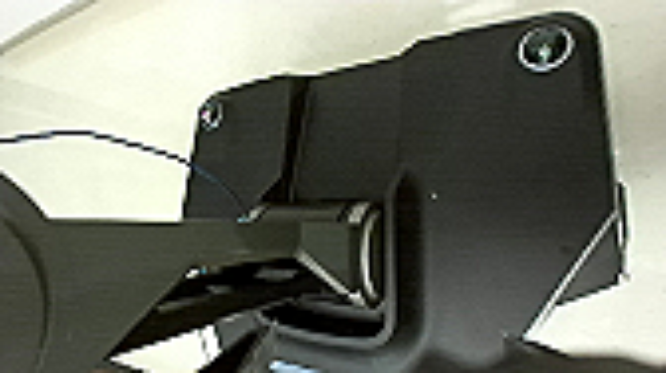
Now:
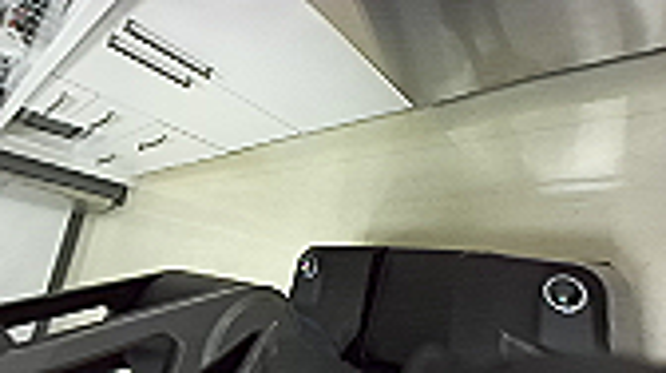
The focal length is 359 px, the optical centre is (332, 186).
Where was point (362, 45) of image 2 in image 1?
out of view
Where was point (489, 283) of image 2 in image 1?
[446, 68]
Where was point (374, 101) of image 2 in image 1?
out of view
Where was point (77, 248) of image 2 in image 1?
out of view
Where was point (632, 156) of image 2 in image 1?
out of view
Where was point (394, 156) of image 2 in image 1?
out of view
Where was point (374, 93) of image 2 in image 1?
out of view
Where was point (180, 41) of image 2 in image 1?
out of view
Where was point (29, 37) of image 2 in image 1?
out of view
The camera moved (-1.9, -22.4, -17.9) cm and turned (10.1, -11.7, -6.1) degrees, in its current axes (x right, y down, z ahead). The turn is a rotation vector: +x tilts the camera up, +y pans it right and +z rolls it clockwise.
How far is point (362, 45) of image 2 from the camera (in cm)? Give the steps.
Match in image 1: out of view, so can't triangulate
Depth by eye ≈ 84.0 cm
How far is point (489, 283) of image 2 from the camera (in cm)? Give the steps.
Match in image 1: (446, 68)
Lens distortion: small
With the camera's turn undone = (446, 68) rotated by (-10.1, 11.7, 6.1) degrees = (537, 145)
Disparity in y = 145 - 283 = -138 px
Pixels from centre = 145 - 186 = -41 px
Depth = (focal length * move down - pixels from centre * move ahead) / disparity = (359 * (-22.4) - (-41) * (-17.9)) / (-138) = (-8041.6 - 733.9) / (-138) = -8775.5 / (-138) = 63.6 cm
